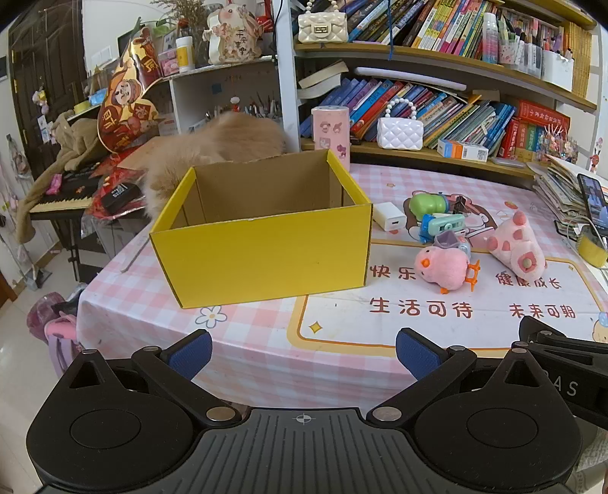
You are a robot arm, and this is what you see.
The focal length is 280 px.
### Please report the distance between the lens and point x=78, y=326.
387 mm.

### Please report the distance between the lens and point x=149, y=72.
675 mm.

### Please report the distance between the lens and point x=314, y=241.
301 mm.

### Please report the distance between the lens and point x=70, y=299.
970 mm.

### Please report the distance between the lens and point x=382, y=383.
270 mm.

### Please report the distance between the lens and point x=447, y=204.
467 mm.

